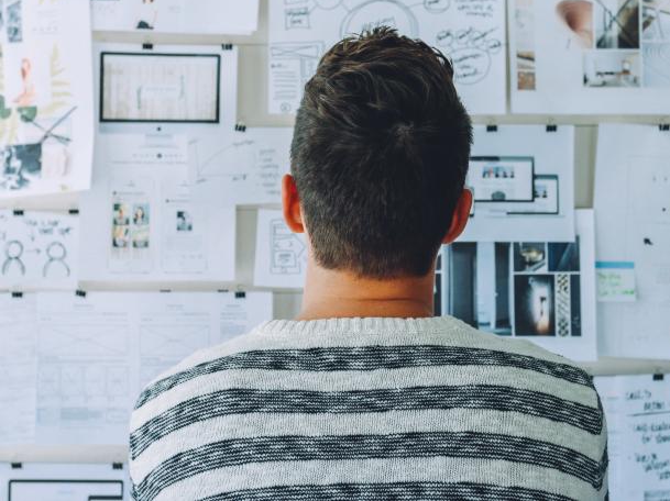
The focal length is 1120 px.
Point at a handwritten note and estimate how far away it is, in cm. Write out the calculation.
Position in the image: (649, 433)
Edges: (645, 375), (652, 490)
Span in the image = √((652 - 645)² + (490 - 375)²) = 115 px
Physical span ≈ 21.1 cm
Depth = focal length × physical span / span in the image = 1120 × 21.1 / 115 = 205.5 cm
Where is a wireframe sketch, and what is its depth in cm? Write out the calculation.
Position in the image: (394, 4)
Edges: (271, 18), (502, 24)
Span in the image = √((502 - 271)² + (24 - 18)²) = 231 px
Physical span ≈ 41.9 cm
Depth = focal length × physical span / span in the image = 1120 × 41.9 / 231 = 203.2 cm
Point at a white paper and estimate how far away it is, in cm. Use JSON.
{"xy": [667, 245], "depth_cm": 204.1}
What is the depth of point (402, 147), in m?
1.313
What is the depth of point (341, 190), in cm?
133.1
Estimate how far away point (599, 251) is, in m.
2.039
